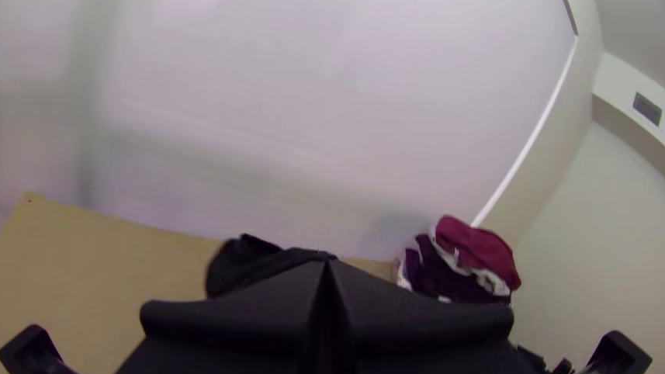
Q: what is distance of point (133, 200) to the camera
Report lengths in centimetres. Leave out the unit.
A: 47.0
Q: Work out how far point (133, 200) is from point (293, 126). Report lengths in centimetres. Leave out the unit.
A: 39.6
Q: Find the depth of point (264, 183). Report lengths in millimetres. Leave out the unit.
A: 586
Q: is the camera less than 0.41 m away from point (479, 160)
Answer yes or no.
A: No
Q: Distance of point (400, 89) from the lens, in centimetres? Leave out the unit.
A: 58.0
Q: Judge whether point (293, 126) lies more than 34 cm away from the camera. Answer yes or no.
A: Yes
